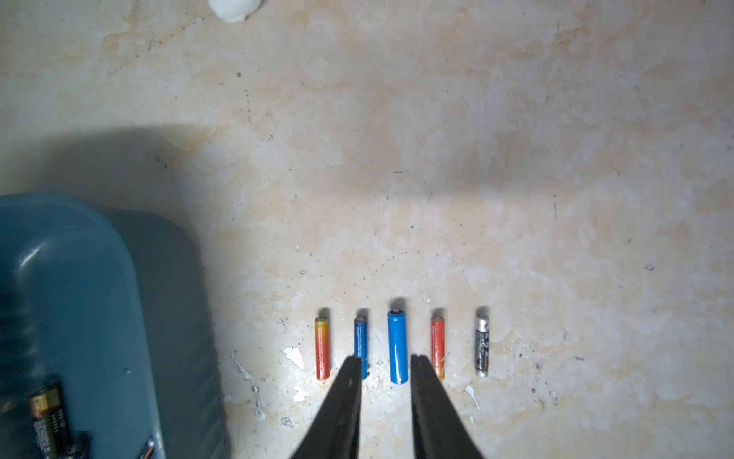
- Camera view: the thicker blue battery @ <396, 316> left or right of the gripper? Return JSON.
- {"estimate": "right"}
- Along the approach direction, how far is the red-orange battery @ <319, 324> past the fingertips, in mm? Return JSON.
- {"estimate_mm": 80}
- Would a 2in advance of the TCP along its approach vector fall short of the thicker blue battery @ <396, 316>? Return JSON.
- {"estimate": true}
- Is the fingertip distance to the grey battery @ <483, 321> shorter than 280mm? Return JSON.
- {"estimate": true}
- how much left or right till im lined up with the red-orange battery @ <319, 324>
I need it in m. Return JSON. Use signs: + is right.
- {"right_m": -0.042}
